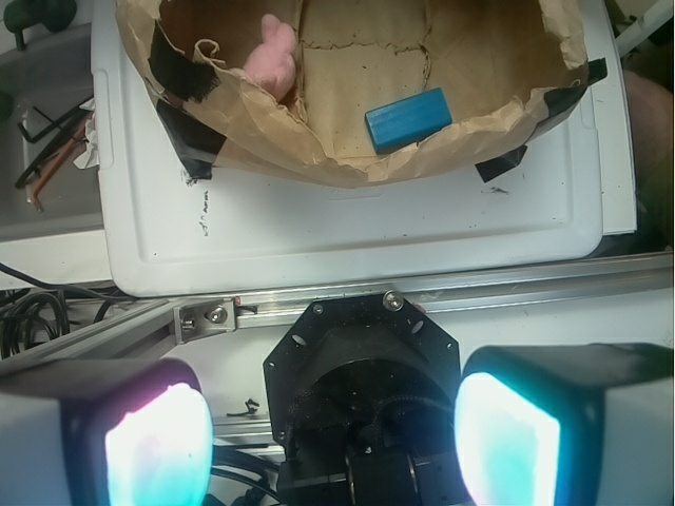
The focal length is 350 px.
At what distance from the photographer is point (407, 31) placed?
24.9 cm

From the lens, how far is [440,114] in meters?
0.24

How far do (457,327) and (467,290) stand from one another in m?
0.03

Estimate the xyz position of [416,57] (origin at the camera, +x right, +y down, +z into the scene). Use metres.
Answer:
(0.070, -0.148, 0.249)

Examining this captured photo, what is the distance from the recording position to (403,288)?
267mm

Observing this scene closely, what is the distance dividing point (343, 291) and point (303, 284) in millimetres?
31

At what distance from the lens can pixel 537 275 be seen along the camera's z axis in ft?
0.87

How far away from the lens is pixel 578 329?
27.5 cm

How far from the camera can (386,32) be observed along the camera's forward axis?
249 mm

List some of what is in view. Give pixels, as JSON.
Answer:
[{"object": "white tray", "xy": [348, 227]}]

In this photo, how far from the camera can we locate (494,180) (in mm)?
262

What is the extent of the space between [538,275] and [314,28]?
0.25 m

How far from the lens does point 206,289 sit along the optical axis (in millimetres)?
271

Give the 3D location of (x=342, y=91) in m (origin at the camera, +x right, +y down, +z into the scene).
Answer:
(0.016, -0.122, 0.250)

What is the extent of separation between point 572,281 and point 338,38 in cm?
26.1
